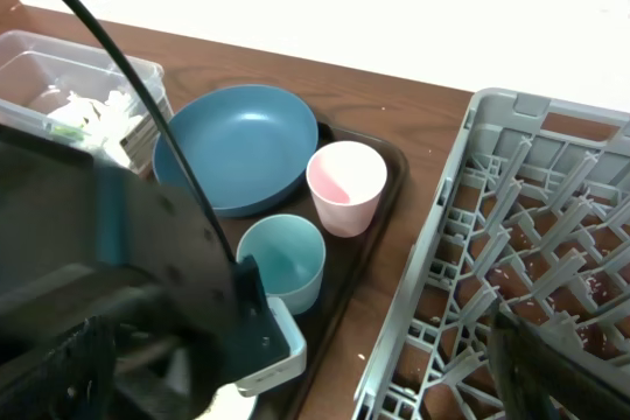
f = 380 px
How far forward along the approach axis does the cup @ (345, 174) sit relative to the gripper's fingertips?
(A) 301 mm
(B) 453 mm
A
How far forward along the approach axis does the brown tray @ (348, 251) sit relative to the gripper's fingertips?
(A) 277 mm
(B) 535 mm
A
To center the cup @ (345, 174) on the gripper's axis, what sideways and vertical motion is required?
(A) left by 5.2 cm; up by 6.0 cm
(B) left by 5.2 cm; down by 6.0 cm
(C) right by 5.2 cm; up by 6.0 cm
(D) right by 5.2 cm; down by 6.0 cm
D
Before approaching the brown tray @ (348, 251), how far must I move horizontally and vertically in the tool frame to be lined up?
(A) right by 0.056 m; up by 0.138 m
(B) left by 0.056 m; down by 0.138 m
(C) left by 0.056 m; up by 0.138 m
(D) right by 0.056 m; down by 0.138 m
D
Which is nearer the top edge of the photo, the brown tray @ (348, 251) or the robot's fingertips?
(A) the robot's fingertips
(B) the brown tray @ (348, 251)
B
